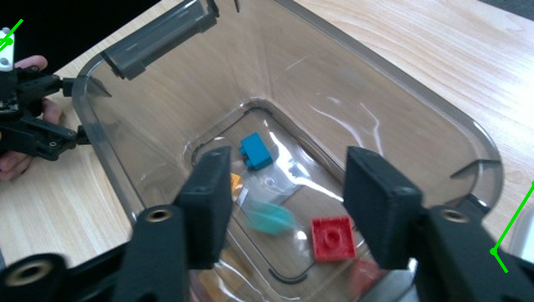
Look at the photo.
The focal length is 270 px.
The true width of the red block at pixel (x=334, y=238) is 33 mm.
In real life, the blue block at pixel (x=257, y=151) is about 37 mm long.
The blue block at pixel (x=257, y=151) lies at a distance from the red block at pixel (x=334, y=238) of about 106 mm.
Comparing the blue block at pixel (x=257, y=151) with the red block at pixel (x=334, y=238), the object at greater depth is the blue block.
